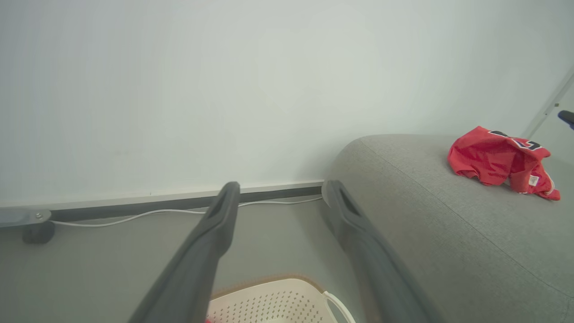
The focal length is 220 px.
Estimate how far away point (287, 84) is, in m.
0.578
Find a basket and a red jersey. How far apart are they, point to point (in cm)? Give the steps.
Basket: at (288, 301), depth: about 44.0 cm
Red jersey: at (493, 156), depth: about 43.9 cm
Offset across the image: about 51.5 cm
Depth offset = 44.0 - 43.9 = 0.1 cm
Straight-line distance = sqrt(offset across the image^2 + depth offset^2) = sqrt(51.5^2 + 0.1^2) = 51.5 cm
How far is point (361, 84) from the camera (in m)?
0.666
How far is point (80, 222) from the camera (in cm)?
56.6
